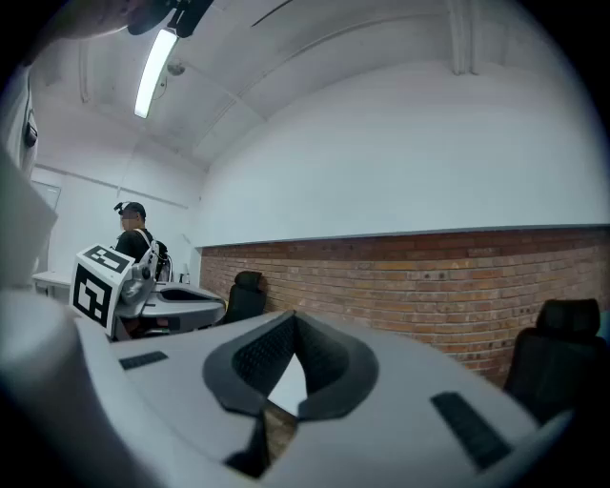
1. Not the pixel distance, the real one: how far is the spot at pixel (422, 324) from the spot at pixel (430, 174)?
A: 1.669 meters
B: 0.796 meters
B
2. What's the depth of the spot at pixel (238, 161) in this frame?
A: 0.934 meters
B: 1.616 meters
B
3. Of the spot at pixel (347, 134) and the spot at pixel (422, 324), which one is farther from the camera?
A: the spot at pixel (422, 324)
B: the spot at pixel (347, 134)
B
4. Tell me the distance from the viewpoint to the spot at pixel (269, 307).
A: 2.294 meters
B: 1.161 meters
B
